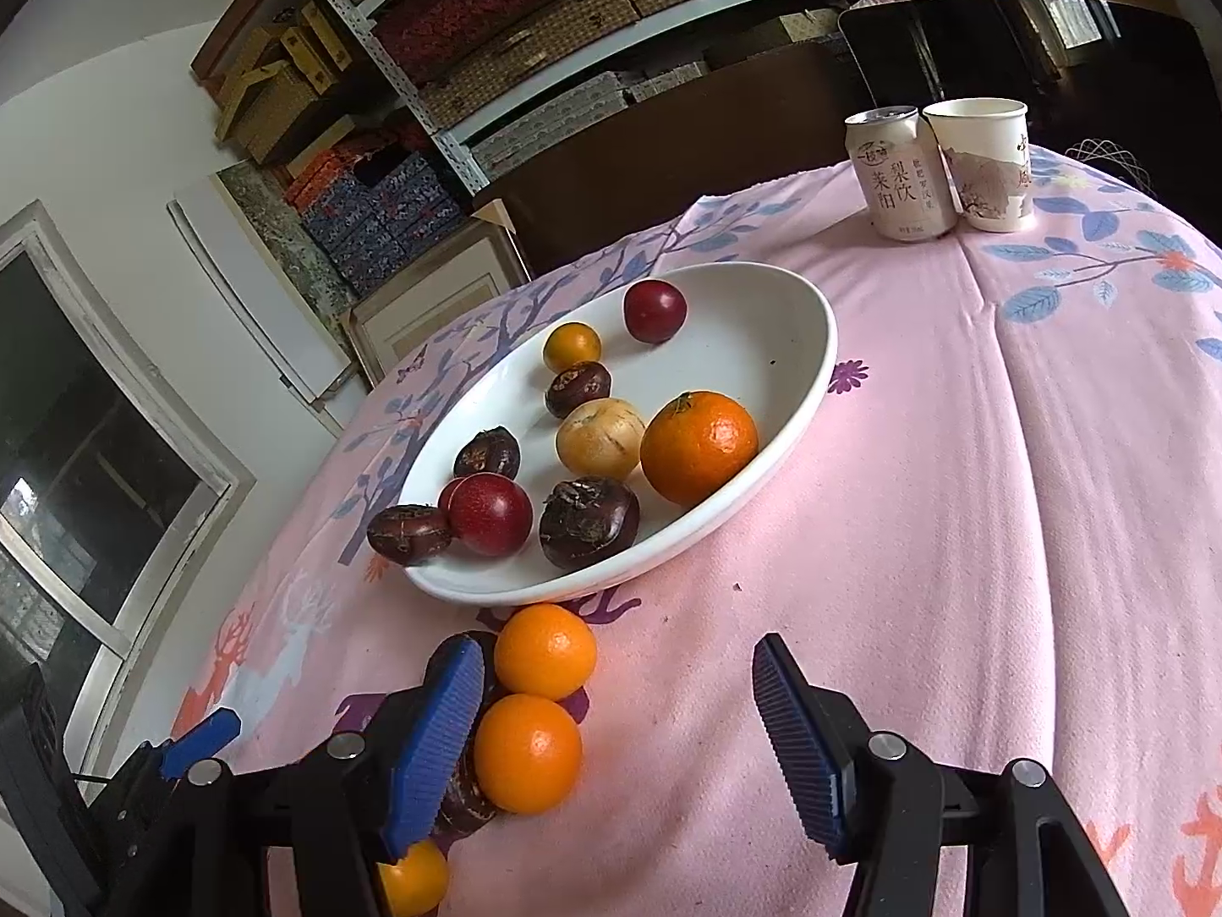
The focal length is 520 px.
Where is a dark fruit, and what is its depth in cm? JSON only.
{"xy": [590, 516], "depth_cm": 19.8}
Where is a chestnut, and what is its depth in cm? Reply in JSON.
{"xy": [585, 382], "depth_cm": 29.4}
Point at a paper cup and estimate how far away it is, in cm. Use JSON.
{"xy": [980, 134], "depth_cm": 18.8}
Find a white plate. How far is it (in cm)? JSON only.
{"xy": [754, 340], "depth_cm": 27.1}
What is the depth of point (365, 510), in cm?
40.2
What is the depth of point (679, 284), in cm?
32.2
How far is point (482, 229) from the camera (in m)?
1.086
